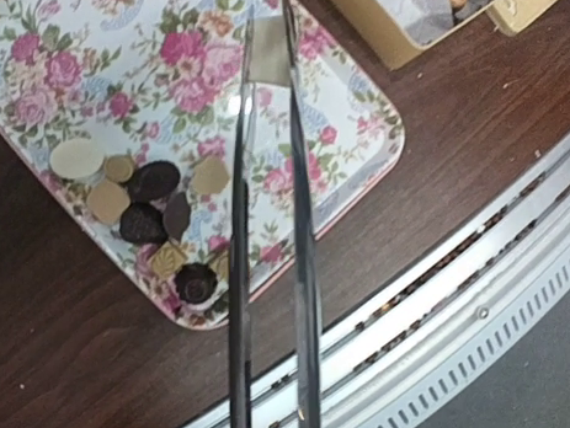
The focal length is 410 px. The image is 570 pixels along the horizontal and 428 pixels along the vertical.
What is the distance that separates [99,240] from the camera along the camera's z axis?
0.844ft

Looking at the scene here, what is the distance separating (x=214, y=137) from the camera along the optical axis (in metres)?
0.279

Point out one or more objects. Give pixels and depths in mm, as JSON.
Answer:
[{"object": "metal rail", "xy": [481, 304], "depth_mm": 323}]

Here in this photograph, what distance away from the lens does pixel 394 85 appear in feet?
1.006

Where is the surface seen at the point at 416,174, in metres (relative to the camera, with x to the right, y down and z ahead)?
(0.102, -0.032, 0.312)

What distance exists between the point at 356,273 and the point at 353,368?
0.261 ft

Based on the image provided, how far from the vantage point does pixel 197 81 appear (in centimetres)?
27.6

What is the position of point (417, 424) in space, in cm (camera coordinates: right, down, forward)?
(11.9, 18.2, 31.8)

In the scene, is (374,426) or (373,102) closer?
(373,102)

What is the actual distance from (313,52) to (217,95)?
0.077 metres

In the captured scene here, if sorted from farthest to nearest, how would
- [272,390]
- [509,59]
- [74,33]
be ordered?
[509,59] → [272,390] → [74,33]

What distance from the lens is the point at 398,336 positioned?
321mm

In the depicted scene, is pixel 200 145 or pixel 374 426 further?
pixel 374 426

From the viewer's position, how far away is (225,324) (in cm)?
27.9

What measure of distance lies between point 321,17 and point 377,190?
0.458ft

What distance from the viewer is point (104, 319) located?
277mm

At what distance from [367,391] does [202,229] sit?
18.4cm

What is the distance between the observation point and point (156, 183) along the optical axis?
0.848ft
